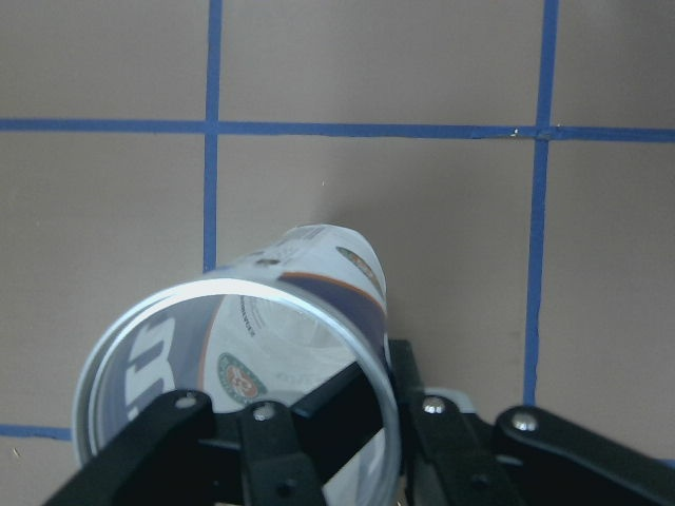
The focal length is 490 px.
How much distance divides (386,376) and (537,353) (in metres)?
0.258

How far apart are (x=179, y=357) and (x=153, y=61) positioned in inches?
10.55

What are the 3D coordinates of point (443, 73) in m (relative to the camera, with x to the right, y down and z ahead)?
(0.069, -0.127, 0.352)

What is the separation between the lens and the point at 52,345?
0.378 metres

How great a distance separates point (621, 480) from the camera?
87 mm

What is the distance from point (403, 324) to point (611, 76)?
0.227 m

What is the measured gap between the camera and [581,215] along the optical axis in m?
0.349

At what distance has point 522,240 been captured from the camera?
352 millimetres

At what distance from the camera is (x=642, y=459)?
0.093m

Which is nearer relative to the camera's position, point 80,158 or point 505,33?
point 505,33

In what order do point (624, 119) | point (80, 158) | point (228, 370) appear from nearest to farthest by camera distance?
point (228, 370)
point (624, 119)
point (80, 158)

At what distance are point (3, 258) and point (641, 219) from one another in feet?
1.552

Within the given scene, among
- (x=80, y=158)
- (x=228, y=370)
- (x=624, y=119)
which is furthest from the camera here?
(x=80, y=158)

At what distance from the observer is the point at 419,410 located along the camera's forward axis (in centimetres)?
11.4

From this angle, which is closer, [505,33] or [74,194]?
[505,33]

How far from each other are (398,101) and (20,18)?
292 mm

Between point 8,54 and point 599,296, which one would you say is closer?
point 599,296

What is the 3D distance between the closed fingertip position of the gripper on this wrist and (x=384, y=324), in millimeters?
19

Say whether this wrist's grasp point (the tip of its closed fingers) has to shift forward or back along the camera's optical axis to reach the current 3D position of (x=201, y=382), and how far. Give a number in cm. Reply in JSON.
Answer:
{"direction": "forward", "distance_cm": 3.3}

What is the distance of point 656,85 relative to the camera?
13.49 inches

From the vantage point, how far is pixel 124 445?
0.309ft

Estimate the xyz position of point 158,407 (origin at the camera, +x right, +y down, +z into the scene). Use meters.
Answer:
(-0.040, 0.034, 0.106)

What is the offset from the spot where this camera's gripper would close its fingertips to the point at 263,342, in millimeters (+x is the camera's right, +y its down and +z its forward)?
(-48, 1, 57)

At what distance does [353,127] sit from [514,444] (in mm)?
286

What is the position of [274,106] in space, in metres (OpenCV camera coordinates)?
(-0.052, -0.105, 0.360)

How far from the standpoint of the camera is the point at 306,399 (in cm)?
11.8

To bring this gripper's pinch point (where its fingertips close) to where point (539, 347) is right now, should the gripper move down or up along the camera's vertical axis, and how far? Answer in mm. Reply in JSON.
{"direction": "down", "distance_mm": 30}
